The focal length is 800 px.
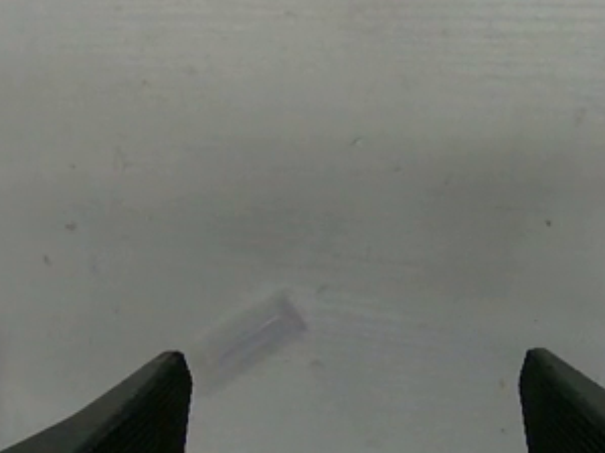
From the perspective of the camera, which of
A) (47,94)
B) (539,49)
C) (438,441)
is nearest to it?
(539,49)

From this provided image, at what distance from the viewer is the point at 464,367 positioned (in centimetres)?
24.2

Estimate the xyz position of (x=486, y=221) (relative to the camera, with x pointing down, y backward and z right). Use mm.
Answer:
(-1, -234, 55)

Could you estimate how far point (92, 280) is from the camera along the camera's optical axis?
10.74 inches

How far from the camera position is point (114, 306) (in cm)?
27.2

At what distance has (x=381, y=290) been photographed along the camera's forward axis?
24.5 cm

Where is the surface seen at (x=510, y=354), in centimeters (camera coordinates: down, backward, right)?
(3.9, -23.7, 6.4)

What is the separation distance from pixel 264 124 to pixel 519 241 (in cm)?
8.5

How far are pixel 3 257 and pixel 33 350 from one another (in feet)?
0.111

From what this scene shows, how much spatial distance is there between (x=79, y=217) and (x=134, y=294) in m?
0.031

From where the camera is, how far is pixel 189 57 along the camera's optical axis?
0.252 metres

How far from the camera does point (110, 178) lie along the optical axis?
0.266 m

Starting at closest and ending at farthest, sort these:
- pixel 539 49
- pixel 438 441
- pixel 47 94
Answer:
pixel 539 49
pixel 438 441
pixel 47 94

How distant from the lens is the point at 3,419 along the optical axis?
29.2 cm

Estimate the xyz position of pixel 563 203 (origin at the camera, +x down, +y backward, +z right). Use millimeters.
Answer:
(-7, -227, 76)

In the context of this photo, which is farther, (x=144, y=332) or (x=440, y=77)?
(x=144, y=332)

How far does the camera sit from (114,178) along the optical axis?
26.5 cm

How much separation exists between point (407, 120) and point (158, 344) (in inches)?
4.39

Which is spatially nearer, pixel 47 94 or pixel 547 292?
pixel 547 292

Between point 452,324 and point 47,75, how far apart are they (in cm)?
15.3

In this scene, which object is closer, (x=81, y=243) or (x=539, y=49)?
(x=539, y=49)

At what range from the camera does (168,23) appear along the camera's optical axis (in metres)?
0.252
